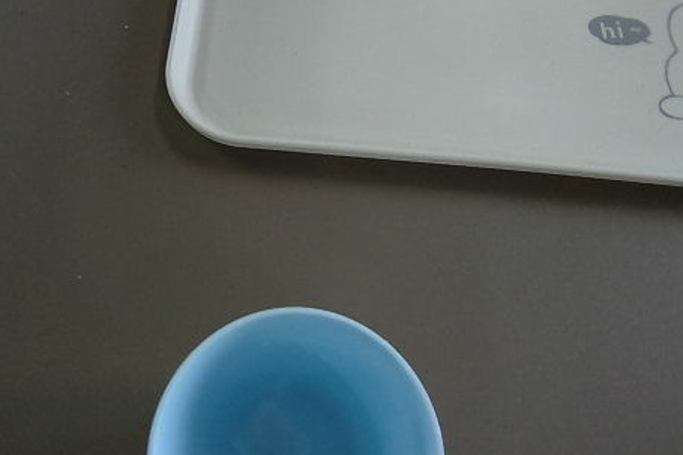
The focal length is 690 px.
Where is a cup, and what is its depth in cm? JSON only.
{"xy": [294, 398], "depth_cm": 25.1}
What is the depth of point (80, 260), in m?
0.281
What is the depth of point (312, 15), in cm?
32.3
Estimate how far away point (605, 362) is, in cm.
26.9
